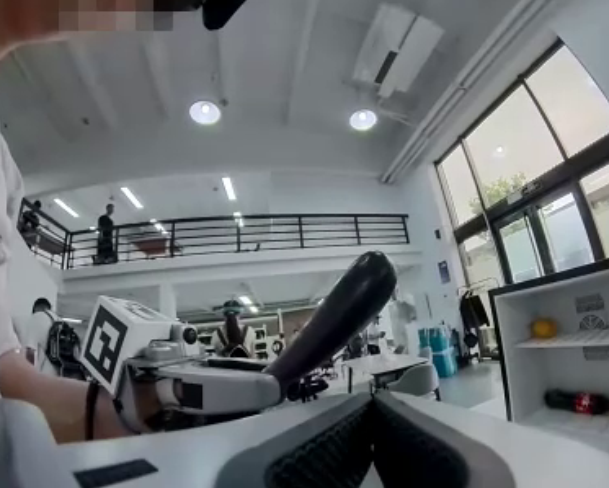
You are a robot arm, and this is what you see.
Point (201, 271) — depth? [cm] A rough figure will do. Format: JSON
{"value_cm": 459}
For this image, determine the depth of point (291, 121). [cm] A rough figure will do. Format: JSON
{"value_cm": 494}
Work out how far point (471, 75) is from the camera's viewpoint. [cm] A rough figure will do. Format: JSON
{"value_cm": 292}
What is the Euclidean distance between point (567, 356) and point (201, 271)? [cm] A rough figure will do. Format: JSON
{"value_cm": 496}
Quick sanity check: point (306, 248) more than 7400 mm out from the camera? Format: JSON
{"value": false}
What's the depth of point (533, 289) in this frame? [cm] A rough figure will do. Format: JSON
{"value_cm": 43}
